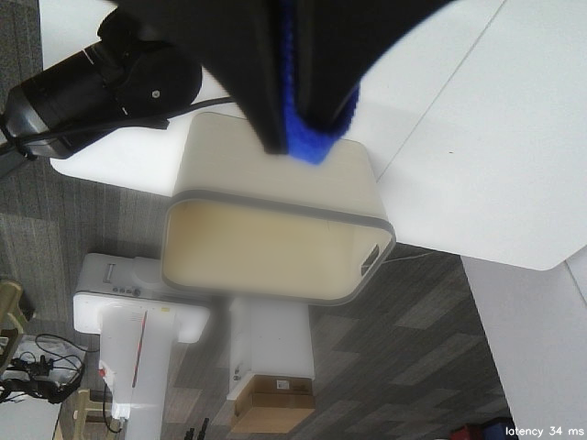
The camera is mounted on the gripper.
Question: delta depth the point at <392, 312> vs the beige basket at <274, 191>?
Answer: 2259 mm.

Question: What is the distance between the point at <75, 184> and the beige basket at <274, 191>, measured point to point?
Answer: 1587 mm.

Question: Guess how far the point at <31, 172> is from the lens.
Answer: 1891 mm.

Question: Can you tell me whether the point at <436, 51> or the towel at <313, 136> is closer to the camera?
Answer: The towel at <313, 136>.

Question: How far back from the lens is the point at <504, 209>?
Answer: 976 mm.

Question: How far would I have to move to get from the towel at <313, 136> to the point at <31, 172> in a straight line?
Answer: 2111 mm.

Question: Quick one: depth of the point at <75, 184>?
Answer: 1952 mm.

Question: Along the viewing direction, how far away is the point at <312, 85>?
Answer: 84 mm.

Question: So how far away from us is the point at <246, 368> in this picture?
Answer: 2204 mm.

